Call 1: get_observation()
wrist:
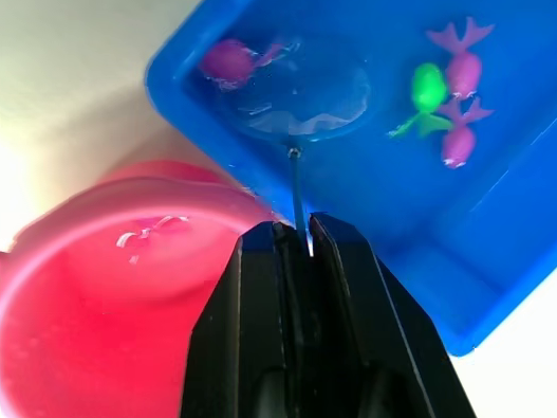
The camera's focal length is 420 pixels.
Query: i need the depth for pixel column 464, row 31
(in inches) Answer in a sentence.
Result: It's 8.3 inches away.
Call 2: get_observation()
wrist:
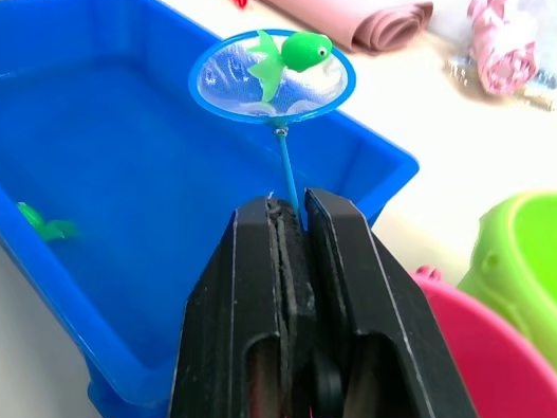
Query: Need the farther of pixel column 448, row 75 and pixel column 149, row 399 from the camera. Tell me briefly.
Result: Probably pixel column 448, row 75.
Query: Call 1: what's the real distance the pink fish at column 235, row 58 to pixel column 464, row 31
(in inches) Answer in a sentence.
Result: I'd say 4.8 inches.
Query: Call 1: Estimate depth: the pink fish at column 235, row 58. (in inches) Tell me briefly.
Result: 6.9 inches or so.
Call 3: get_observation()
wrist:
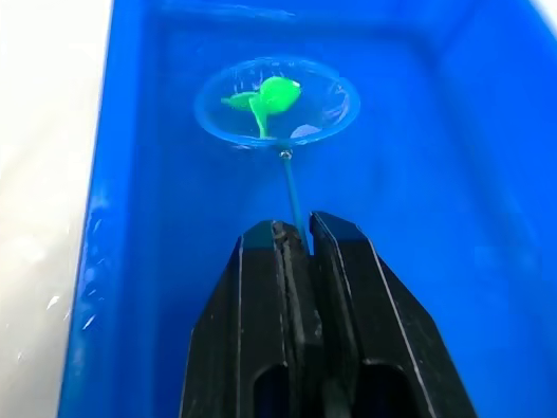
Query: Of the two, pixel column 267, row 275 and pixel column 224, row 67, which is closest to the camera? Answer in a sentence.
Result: Pixel column 267, row 275 is closest.
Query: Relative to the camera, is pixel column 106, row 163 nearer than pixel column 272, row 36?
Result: yes
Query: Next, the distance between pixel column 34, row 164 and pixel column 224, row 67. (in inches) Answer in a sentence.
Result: I'd say 4.3 inches.
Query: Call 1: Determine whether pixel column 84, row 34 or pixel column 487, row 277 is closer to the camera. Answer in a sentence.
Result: It's pixel column 84, row 34.
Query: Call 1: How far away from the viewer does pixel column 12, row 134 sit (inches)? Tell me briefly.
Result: About 7.2 inches from the camera.
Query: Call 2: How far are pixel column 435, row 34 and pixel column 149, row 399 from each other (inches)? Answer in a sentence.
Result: I'd say 26.5 inches.
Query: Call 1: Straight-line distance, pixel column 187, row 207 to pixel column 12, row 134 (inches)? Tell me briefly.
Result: Close to 4.5 inches.
